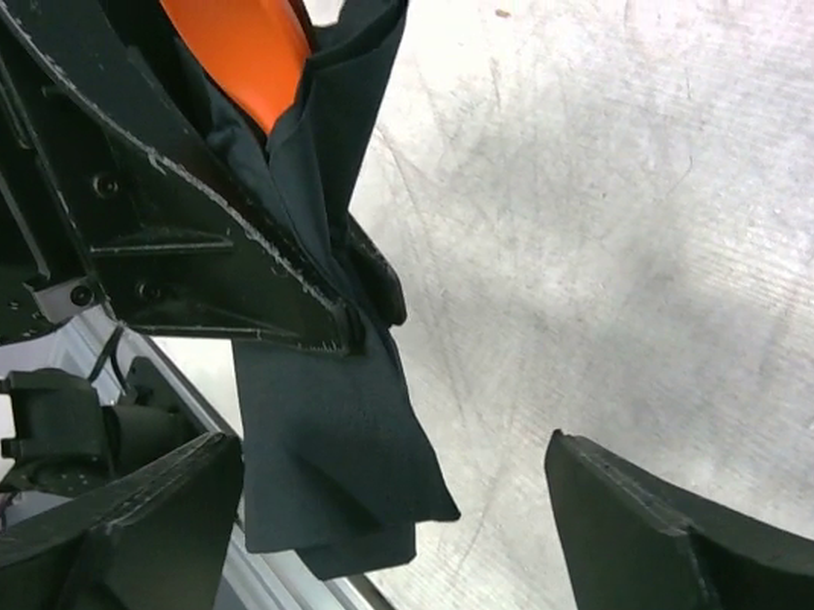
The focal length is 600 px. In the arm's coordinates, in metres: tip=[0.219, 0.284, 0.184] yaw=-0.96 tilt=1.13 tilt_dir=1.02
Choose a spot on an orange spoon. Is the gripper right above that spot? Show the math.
Orange spoon: at (250, 44)
Going straight down, the gripper lands at: (382, 438)
Error right in the image ~ 0.015 m, after correcting for the viewing angle (in raw pixels, the point is left of the landing spot)
Error up in the image ~ 0.072 m
Image right, in the arm's axes = (cos(yaw), sin(yaw)) = (cos(-0.96), sin(-0.96)) = (0.574, -0.819)
Image up, in the arm's axes = (-sin(yaw), cos(yaw)) = (0.819, 0.574)
Move = error right * image right + error up * image up = 0.015 * (0.574, -0.819) + 0.072 * (0.819, 0.574) = (0.068, 0.029) m
Target = tip + move = (0.219, 0.284) + (0.068, 0.029) = (0.287, 0.313) m
Length of the move = sqrt(0.068**2 + 0.029**2) = 0.074 m
Lined up (within 0.02 m)? 0.074 >= 0.02, so no
